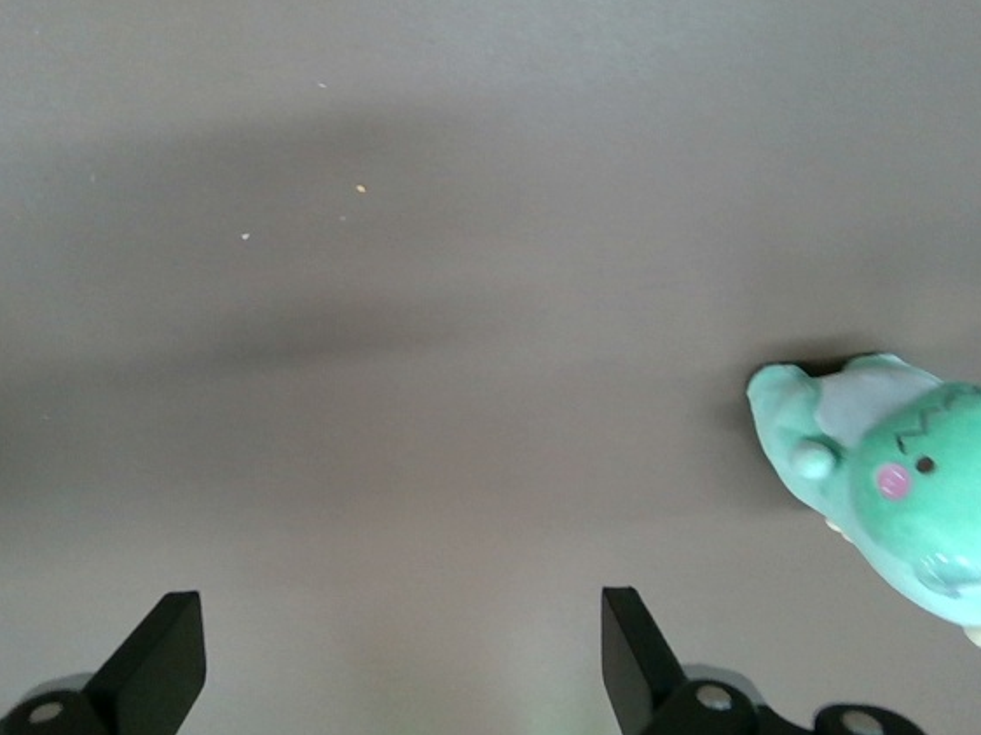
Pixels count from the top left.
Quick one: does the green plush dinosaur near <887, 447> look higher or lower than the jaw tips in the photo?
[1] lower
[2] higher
[2]
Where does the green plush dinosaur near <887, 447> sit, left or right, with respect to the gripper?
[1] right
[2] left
[1]
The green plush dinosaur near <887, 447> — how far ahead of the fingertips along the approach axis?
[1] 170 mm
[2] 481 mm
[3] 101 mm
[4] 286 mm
[1]
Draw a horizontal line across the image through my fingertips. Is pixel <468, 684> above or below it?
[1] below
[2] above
[1]
